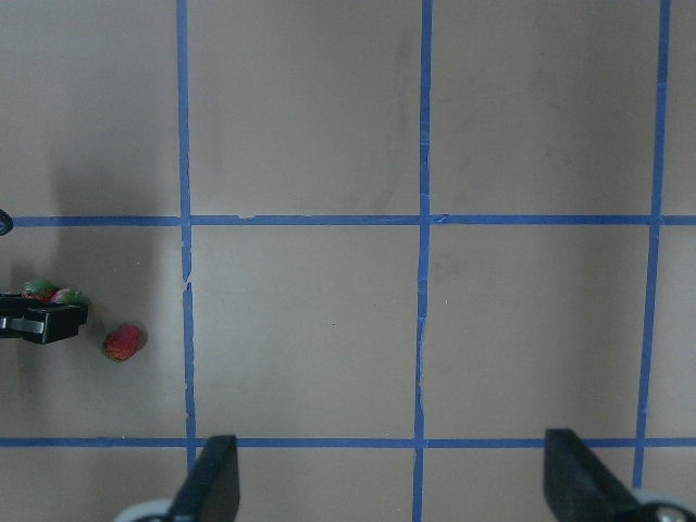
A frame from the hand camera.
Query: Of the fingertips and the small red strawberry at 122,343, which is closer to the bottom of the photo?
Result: the fingertips
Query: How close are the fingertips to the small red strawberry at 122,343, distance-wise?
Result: 41.8 centimeters
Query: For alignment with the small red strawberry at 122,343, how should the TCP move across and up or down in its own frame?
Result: left: 24.2 centimeters, then down: 5.8 centimeters
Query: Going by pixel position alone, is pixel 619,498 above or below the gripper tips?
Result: below
